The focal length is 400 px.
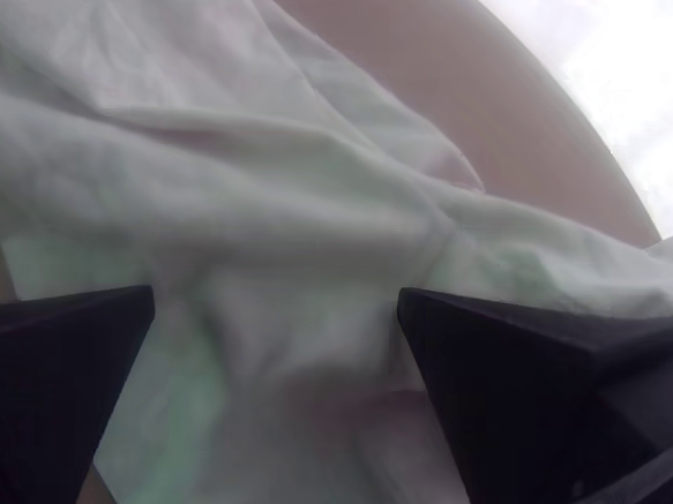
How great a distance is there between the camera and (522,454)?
5.9 centimetres

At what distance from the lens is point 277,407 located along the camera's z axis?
0.106 m

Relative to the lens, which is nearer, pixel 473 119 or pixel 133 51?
pixel 133 51

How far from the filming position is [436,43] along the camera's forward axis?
210 mm

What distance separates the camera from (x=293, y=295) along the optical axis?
0.108 meters

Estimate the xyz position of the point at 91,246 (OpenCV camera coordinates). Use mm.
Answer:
(-70, 0, 100)

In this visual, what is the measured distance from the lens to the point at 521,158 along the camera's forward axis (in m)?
0.201

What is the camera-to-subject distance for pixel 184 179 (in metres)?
0.107

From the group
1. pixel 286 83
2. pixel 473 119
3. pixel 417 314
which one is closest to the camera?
pixel 417 314

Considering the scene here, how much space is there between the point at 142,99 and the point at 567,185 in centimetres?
22.6

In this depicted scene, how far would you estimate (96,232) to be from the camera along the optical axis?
10.0cm

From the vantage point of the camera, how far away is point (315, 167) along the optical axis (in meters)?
0.118

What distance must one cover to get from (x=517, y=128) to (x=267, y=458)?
0.208 m

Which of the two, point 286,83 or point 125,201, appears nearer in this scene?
point 125,201

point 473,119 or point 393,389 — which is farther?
point 473,119

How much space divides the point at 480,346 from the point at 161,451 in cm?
9.3

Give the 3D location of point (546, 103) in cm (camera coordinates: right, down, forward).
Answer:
(14.3, -9.2, 22.4)

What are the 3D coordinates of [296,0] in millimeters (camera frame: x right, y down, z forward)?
(-19, -142, 192)

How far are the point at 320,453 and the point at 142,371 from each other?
0.187 feet

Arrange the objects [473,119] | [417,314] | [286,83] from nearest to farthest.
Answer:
1. [417,314]
2. [286,83]
3. [473,119]

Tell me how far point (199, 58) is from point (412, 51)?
0.416 feet

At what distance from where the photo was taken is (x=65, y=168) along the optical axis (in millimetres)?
97

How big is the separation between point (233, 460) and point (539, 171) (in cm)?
20.5
